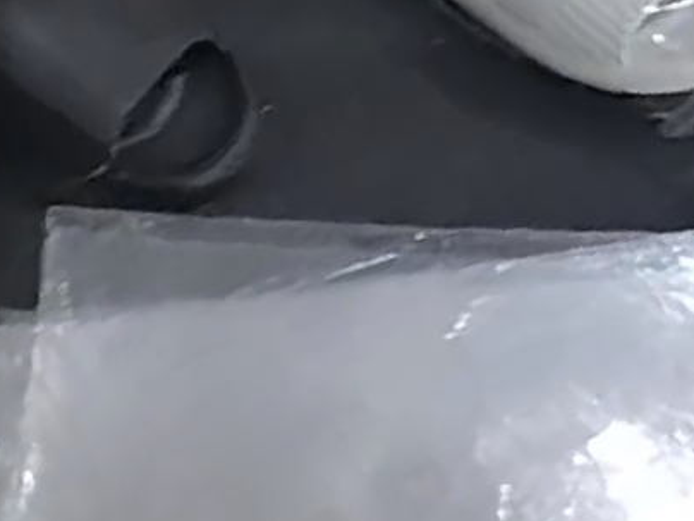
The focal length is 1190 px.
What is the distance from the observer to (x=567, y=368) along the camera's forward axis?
1.704 ft

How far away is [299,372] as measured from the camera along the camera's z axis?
1.668ft

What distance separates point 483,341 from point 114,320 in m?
0.16

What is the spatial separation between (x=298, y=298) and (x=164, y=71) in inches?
6.29

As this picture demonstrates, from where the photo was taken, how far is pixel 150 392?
1.665 ft

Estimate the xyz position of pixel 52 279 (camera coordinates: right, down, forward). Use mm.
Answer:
(-129, 8, 524)

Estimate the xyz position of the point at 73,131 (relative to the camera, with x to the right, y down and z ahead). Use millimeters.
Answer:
(-135, -64, 590)

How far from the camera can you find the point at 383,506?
0.49m

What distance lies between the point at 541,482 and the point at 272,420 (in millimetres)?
115

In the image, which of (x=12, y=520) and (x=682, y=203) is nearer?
(x=12, y=520)

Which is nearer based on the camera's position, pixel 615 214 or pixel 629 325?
pixel 629 325

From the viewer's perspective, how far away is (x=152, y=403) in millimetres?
507

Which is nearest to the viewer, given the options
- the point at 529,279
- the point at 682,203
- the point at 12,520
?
the point at 12,520

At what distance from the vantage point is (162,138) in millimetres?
617

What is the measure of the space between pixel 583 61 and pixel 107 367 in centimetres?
28.9

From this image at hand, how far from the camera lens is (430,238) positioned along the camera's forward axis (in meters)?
0.54

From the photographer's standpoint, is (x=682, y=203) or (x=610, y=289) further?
(x=682, y=203)

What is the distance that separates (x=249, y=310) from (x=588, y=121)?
21.9cm

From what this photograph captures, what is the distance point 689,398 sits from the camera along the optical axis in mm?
516

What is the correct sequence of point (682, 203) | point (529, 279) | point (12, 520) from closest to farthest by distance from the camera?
point (12, 520) < point (529, 279) < point (682, 203)

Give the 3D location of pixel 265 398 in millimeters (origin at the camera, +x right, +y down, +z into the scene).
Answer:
(-34, 58, 504)

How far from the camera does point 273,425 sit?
1.639 ft

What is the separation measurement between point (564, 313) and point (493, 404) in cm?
5.4
